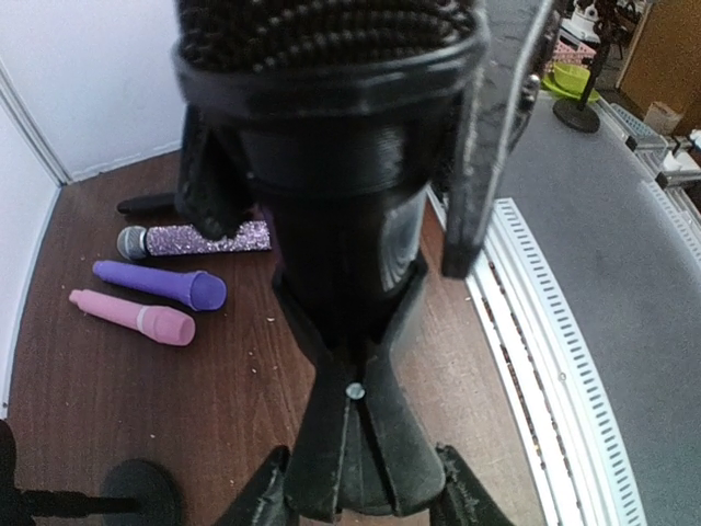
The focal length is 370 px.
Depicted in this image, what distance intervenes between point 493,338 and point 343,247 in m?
0.389

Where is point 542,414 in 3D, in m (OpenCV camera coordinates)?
(0.208, 0.160, 0.366)

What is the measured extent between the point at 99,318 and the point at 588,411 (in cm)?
66.0

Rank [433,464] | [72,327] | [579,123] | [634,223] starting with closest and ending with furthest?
[433,464], [72,327], [634,223], [579,123]

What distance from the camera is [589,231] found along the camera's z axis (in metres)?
0.500

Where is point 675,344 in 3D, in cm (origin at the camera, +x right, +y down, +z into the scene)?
(45.7, 10.2, 39.5)

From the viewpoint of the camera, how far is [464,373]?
398mm

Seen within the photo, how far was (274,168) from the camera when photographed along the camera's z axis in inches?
2.31

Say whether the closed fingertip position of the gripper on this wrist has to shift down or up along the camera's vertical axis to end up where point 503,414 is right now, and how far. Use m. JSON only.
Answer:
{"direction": "down", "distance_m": 0.103}

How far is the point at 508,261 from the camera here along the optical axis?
0.474 metres

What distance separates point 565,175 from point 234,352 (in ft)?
1.944

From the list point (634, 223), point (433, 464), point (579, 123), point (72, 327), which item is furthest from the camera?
point (579, 123)

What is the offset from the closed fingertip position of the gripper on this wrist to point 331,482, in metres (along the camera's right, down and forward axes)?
(-0.007, -0.008, -0.021)

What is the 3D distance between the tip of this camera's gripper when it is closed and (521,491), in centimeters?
33.8

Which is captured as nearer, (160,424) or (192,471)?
(192,471)

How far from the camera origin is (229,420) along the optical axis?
1.221ft

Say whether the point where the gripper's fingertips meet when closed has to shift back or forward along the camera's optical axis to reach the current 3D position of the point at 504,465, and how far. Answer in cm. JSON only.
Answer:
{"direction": "forward", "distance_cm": 24.7}

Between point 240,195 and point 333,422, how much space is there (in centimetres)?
5.5

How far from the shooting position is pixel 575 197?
0.538 m

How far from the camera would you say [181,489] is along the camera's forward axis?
328mm

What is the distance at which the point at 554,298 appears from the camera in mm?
443

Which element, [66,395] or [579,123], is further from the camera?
[579,123]

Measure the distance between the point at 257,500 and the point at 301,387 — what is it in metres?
0.341

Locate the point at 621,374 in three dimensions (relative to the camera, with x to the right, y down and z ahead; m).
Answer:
(0.336, 0.128, 0.382)

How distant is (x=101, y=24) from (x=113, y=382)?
0.580 metres

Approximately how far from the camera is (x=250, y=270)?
1.557 ft

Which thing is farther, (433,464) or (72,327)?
(72,327)
